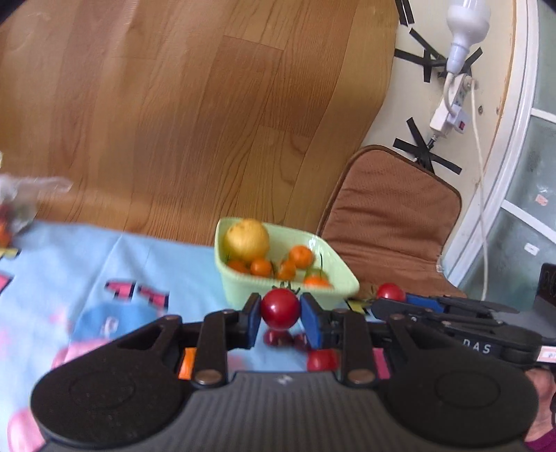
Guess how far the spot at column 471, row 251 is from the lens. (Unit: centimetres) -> I'd estimate 55.9 cm.
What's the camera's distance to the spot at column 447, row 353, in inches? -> The spot at column 447, row 353 sits about 2.4 in away.
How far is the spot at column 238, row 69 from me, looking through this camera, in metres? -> That's 0.299 m.
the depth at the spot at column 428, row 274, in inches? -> Its depth is about 21.1 in.
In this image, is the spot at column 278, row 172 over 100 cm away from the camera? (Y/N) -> N.
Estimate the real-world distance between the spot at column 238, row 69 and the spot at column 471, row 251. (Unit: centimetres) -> The distance is about 67.4 cm.
